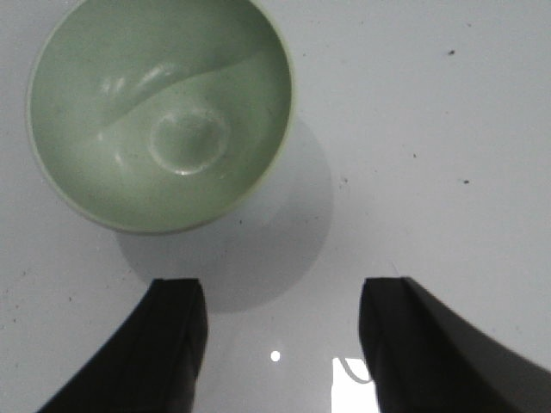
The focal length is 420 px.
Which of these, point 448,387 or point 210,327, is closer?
point 448,387

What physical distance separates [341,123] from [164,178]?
0.379 feet

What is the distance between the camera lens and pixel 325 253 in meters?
0.252

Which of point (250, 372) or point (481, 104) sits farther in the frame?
point (481, 104)

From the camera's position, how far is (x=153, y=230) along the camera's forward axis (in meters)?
0.200

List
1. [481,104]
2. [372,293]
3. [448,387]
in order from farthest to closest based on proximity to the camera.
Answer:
1. [481,104]
2. [372,293]
3. [448,387]

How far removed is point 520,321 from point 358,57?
0.601ft

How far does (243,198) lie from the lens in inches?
7.86

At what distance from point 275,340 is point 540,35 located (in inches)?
9.86

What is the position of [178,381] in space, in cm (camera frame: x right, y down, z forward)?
(-1.9, 3.6, 8.4)

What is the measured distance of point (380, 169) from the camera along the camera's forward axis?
0.849 feet

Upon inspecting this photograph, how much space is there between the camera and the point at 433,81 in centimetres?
26.8

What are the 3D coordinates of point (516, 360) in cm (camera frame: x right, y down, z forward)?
(4.4, 3.0, 7.8)

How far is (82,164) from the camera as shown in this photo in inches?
9.31

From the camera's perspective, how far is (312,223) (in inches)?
10.04

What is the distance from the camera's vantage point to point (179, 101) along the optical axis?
27.4 cm

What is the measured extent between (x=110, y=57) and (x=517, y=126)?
0.816 feet

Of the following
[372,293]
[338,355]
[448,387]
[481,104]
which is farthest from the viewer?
[481,104]

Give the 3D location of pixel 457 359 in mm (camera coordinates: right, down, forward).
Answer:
(34, 30, 78)

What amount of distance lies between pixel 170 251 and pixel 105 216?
2.27 inches

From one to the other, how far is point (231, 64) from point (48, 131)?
11.0 cm

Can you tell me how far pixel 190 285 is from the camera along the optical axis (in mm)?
106
